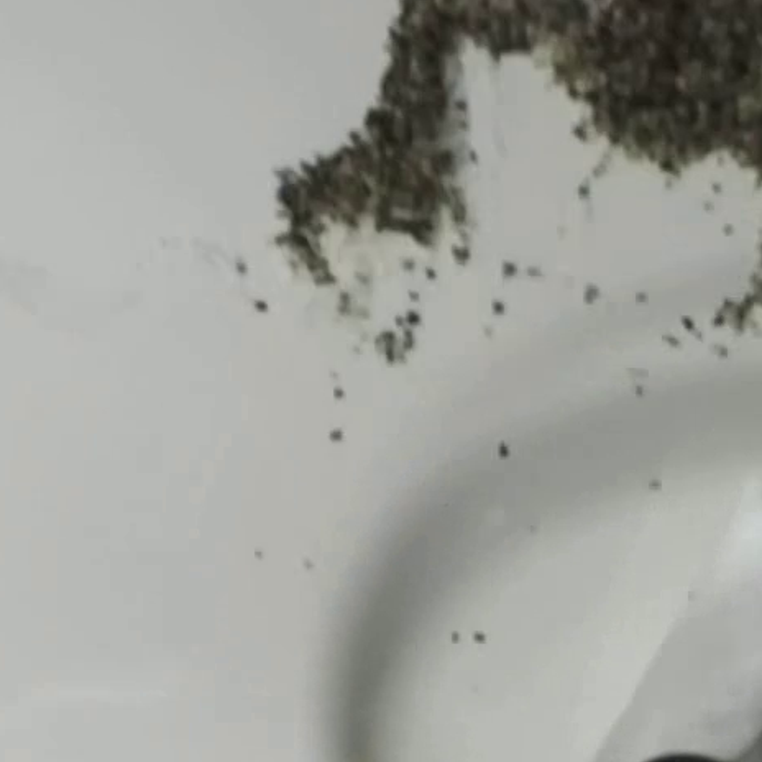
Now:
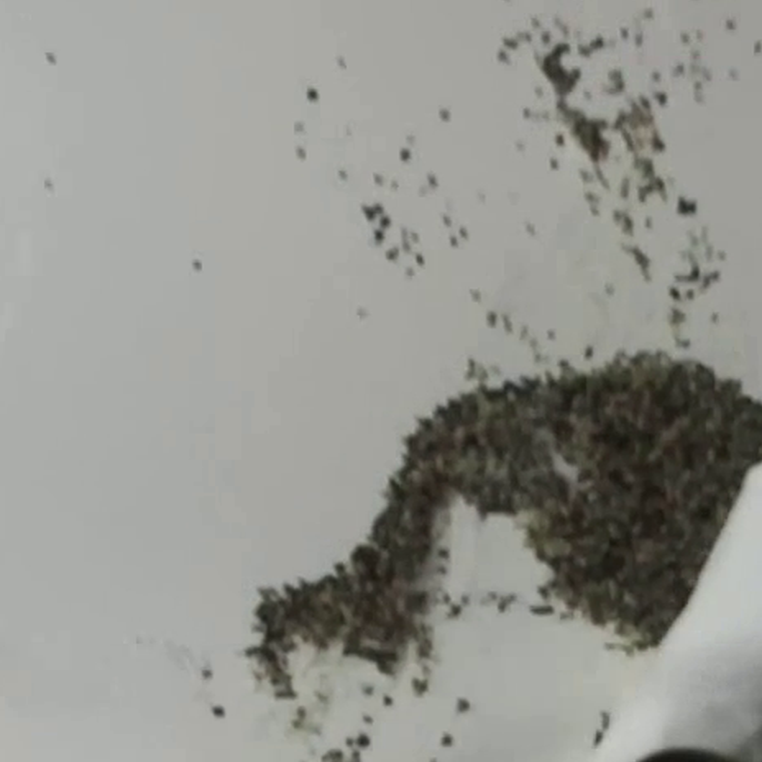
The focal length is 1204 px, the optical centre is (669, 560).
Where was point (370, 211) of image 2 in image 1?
out of view
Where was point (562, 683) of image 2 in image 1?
[611, 234]
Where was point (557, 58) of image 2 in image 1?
out of view
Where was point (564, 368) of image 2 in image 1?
out of view
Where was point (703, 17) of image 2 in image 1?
out of view
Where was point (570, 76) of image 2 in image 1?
out of view
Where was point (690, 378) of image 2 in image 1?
out of view
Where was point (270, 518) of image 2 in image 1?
[270, 89]
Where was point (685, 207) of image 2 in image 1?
out of view
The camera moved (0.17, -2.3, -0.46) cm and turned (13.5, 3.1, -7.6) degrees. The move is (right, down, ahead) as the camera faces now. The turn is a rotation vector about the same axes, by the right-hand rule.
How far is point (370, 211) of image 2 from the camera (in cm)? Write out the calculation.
Same point in image 1: out of view, so can't triangulate
Depth ≈ 16.2 cm
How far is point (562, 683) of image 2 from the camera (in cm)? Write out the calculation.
Same point in image 1: (611, 234)
Lens distortion: small
With the camera's turn undone = (611, 234) rotated by (-13.5, -3.1, 7.6) degrees = (572, 515)
Disparity in y = 515 - 683 = -168 px
Pixels from centre = 515 - 560 = -45 px
Depth = (focal length * move down - pixels from centre * move ahead) / disparity = (1204 * (-2.3) - (-45) * (-0.46)) / (-168) = (-2769.2 - 20.7) / (-168) = -2789.9 / (-168) = 16.6 cm
